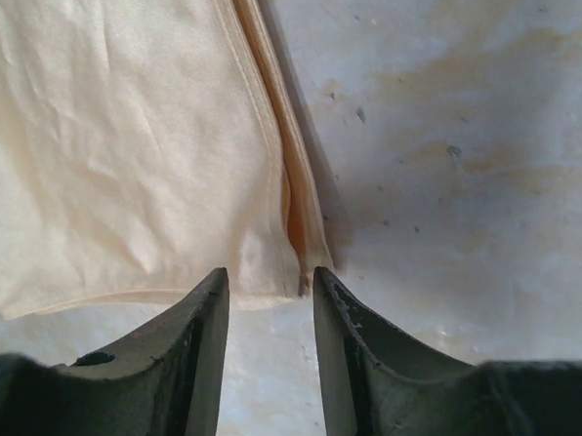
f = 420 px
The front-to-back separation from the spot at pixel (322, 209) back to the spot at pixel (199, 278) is 4.8 centimeters.
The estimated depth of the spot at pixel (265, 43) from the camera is 13.3 centimeters.
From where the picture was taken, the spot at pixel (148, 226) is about 20.2 centimeters away.
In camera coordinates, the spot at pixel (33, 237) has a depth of 25.9 centimeters.
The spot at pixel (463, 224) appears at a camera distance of 13.0 centimeters.
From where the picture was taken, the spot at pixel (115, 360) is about 7.0 centimeters away.
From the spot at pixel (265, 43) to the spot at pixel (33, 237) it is 20.9 centimeters.
